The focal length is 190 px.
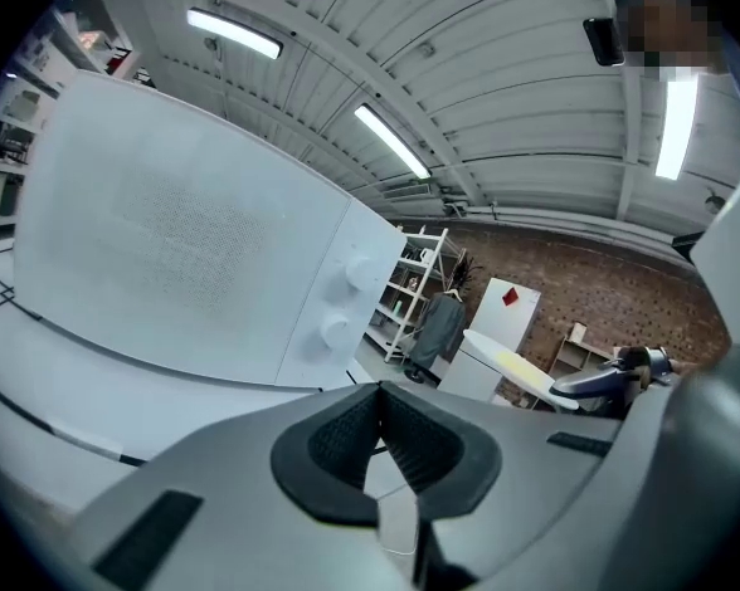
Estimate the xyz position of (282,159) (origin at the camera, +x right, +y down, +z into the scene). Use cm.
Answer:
(-8.0, -12.3, 14.2)

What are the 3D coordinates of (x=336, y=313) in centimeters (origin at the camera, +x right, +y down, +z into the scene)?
(-3.9, 2.1, 21.8)

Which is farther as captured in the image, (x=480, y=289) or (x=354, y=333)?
(x=480, y=289)

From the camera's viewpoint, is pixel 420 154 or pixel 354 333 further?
pixel 420 154

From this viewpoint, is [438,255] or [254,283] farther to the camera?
[438,255]

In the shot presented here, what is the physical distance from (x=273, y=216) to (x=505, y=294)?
2.034 meters

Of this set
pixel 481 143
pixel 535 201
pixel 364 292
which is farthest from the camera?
pixel 535 201

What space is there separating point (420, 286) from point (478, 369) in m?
1.205

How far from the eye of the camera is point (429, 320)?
228.2 cm

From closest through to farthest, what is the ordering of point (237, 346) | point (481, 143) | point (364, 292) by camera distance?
point (237, 346)
point (364, 292)
point (481, 143)

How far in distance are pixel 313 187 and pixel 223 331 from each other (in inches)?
6.54

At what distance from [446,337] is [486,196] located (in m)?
2.255

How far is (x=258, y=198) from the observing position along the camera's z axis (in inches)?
5.72

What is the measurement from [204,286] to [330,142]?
3820 millimetres

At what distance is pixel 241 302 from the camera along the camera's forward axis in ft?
0.535

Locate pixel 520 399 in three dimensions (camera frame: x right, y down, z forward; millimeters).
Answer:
(1671, 1183, 1640)

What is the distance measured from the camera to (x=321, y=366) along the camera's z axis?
231 millimetres

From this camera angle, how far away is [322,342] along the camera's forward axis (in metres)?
0.221

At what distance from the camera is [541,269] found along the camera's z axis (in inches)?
71.67

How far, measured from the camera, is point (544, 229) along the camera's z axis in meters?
1.795

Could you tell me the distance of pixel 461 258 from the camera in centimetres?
270.0

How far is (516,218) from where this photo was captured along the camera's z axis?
196.6 cm

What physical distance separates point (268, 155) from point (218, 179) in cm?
4.9
